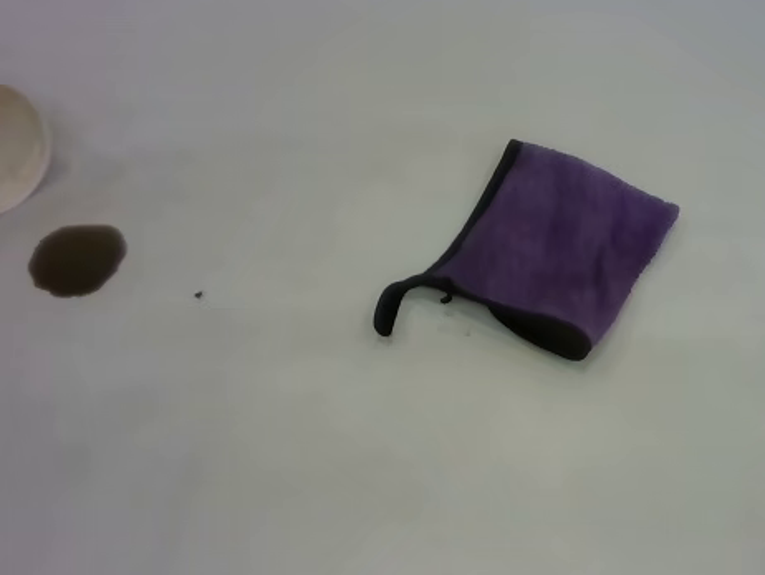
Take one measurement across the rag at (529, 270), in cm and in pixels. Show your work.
Real size ≈ 10.7 cm
Endpoints: (460, 229), (614, 322)
Apparent size = √((614 − 460)² + (322 − 229)²) = 180 px
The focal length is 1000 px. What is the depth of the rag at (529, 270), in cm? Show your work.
Depth = focal length × real size / apparent size = 1000 × 10.7 / 180 = 59.4 cm
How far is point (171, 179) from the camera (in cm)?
59.8
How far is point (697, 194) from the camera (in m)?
0.604
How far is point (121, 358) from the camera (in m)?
0.538
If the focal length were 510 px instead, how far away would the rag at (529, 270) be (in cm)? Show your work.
Depth = focal length × real size / apparent size = 510 × 10.7 / 180 = 30.3 cm
